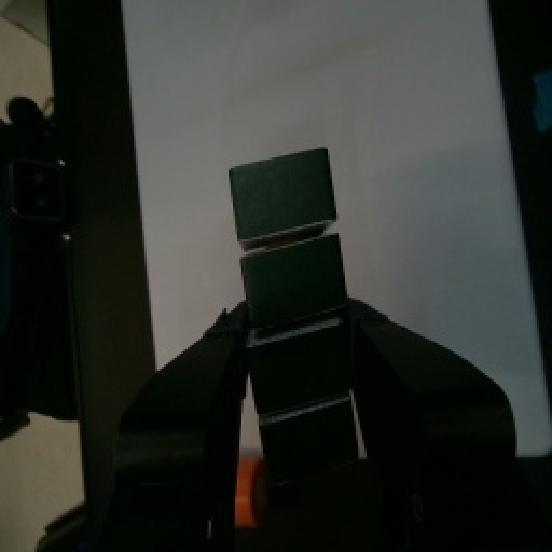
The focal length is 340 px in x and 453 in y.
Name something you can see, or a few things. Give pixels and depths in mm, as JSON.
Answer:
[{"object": "roll", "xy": [287, 270], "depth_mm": 113}, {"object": "board", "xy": [326, 108], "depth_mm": 229}]

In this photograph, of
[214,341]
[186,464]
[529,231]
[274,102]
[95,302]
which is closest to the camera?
[186,464]

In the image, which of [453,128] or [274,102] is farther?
[274,102]

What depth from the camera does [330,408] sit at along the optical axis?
0.365 feet

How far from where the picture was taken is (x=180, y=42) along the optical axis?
0.890 ft

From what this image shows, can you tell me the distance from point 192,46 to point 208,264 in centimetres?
13.1

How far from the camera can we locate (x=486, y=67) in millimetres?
190

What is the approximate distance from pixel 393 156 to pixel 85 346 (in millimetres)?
304

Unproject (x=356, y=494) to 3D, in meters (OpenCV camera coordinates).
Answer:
(0.053, 0.110, 0.226)

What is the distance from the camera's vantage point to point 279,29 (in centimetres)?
24.0

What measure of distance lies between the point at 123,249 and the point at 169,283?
0.187 ft

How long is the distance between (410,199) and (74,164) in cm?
30.8

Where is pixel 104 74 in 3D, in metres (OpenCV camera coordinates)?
(-0.160, -0.140, 0.308)

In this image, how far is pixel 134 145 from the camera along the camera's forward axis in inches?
11.64

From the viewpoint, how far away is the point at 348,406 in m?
0.112

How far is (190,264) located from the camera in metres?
0.275

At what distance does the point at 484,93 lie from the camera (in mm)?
191

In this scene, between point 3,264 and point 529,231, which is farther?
point 3,264
